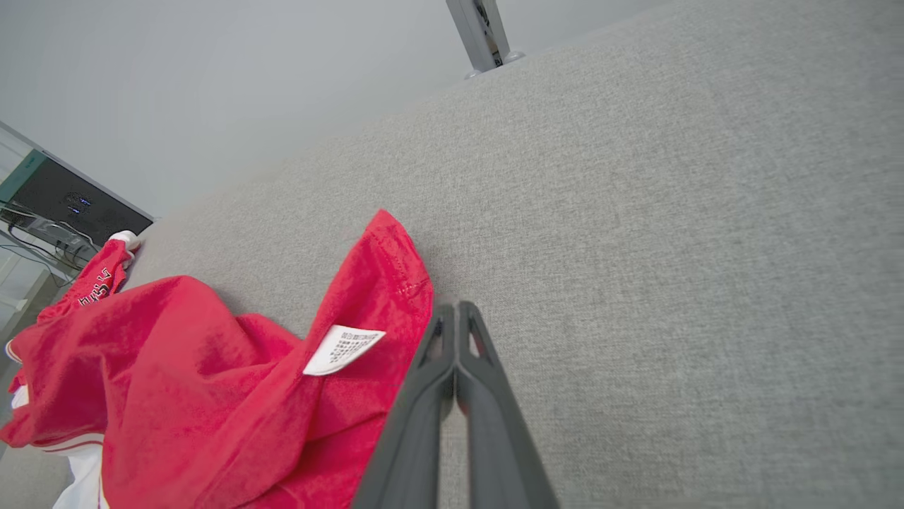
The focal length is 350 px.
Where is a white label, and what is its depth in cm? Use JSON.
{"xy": [347, 341], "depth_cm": 15.2}
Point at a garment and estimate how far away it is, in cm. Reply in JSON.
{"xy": [234, 432], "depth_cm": 15.9}
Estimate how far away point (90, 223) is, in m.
1.372
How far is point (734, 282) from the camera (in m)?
0.137
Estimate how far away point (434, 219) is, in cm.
22.5
